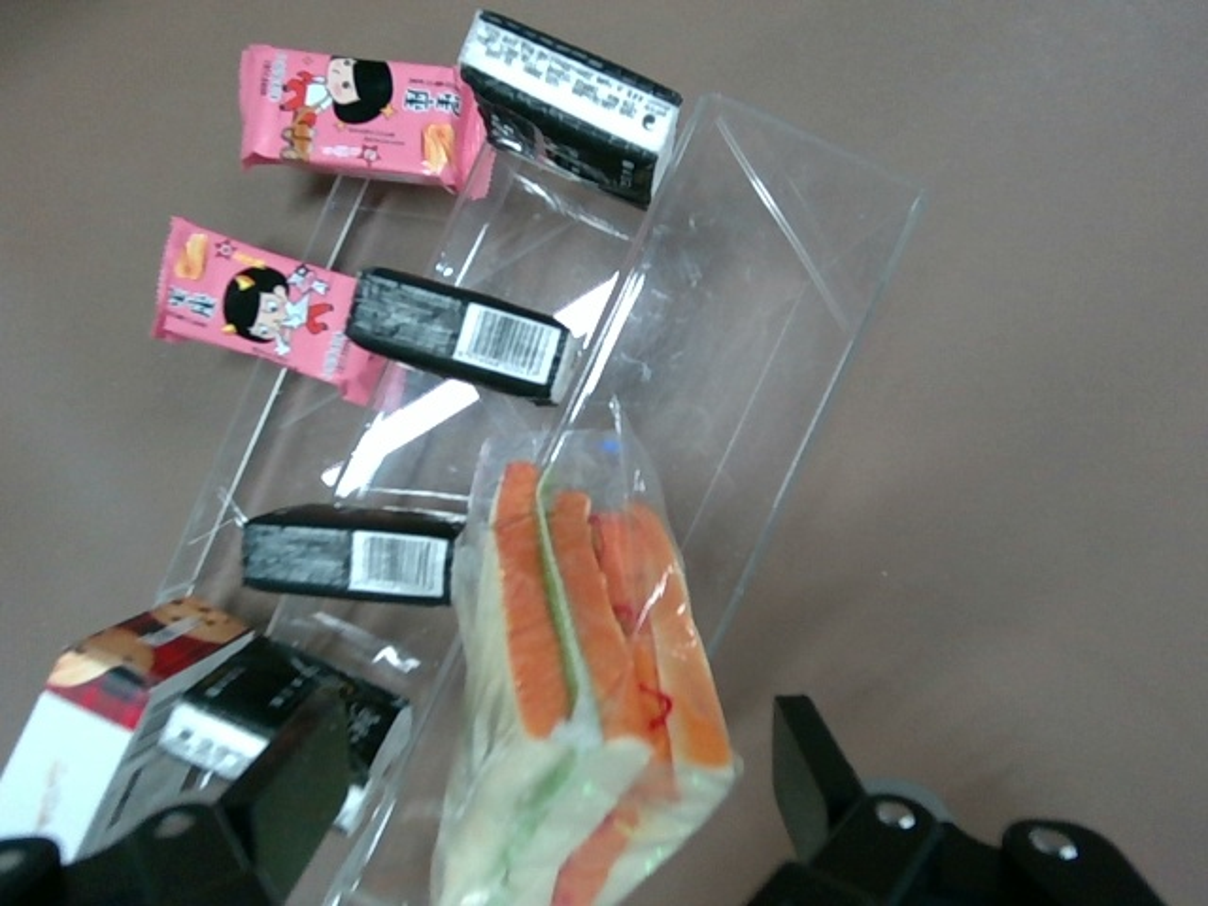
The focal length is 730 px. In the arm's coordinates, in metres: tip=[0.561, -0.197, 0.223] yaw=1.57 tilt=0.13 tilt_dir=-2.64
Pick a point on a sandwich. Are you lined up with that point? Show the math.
Sandwich: at (589, 661)
Spot straight below the gripper: (566, 703)
Gap right in the picture: about 0.006 m
Gap up in the picture: about 0.012 m
Picture right, in the arm's axes = (cos(yaw), sin(yaw)) = (cos(1.57), sin(1.57)) = (0.001, 1.000)
Picture up, in the arm's axes = (-sin(yaw), cos(yaw)) = (-1.000, 0.001)
Move = gap right * picture right + gap up * picture up = 0.006 * (0.001, 1.000) + 0.012 * (-1.000, 0.001) = (-0.012, 0.006) m
Target = tip + move = (0.561, -0.197) + (-0.012, 0.006) = (0.549, -0.191) m
Distance to move = sqrt((-0.012)^2 + 0.006^2) = 0.013 m
Lined up (within 0.02 m)? 0.013 < 0.02, so yes
